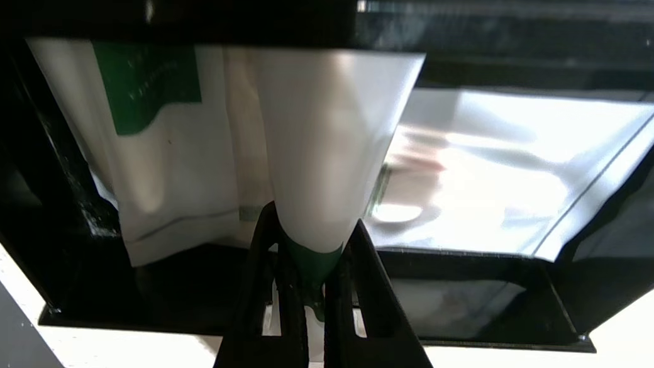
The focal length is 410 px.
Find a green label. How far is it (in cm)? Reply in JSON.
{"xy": [149, 73], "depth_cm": 9.8}
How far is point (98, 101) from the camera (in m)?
0.10
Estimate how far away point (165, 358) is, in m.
0.28
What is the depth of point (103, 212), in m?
0.17
